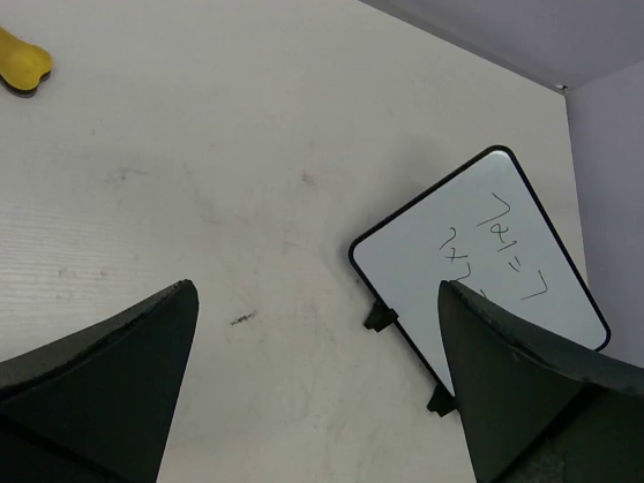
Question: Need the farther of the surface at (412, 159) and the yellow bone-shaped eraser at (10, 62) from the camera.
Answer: Of the surface at (412, 159) and the yellow bone-shaped eraser at (10, 62), the one with the larger depth is the surface at (412, 159).

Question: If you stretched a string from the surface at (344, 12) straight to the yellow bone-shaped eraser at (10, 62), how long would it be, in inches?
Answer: The vector from the surface at (344, 12) to the yellow bone-shaped eraser at (10, 62) has a length of 15.4 inches.

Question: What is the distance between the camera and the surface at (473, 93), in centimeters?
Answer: From where the picture was taken, the surface at (473, 93) is about 71.8 centimeters away.

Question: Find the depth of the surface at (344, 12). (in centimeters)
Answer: In camera coordinates, the surface at (344, 12) has a depth of 58.2 centimeters.

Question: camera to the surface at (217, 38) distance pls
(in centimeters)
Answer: The surface at (217, 38) sits 47.2 centimeters from the camera.

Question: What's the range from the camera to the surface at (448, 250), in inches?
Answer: The distance from the camera to the surface at (448, 250) is 19.8 inches.

